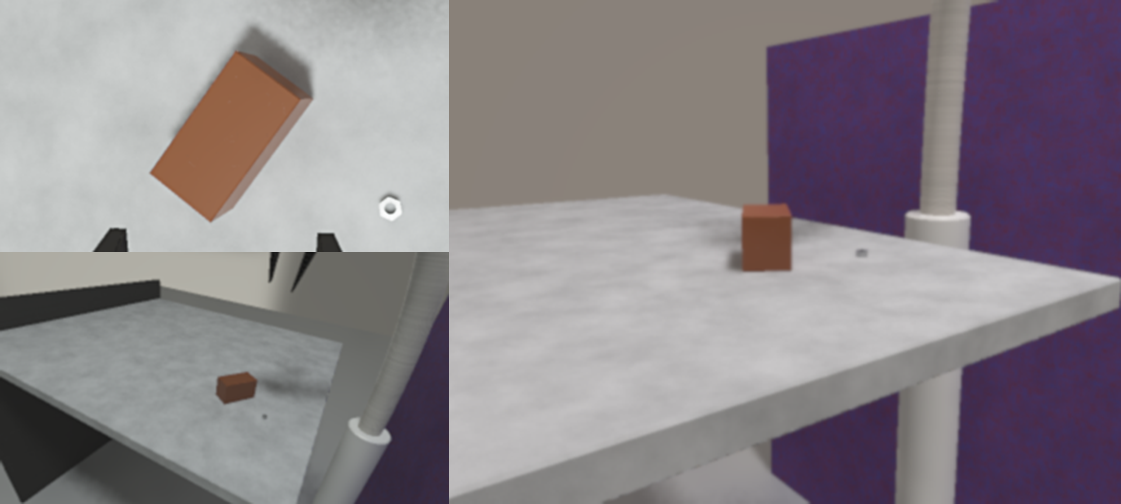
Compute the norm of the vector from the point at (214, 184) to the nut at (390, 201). Roughly 11.5 centimeters.
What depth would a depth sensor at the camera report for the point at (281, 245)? Roughly 46.3 centimeters.
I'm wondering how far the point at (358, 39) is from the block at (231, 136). Roughly 11.0 centimeters.
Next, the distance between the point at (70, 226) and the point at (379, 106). Roughly 23.8 centimeters.
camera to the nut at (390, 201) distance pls Roughly 43.6 centimeters.
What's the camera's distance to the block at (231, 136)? Roughly 41.1 centimeters.
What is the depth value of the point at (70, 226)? Roughly 50.4 centimeters.
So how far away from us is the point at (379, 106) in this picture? Roughly 44.2 centimeters.
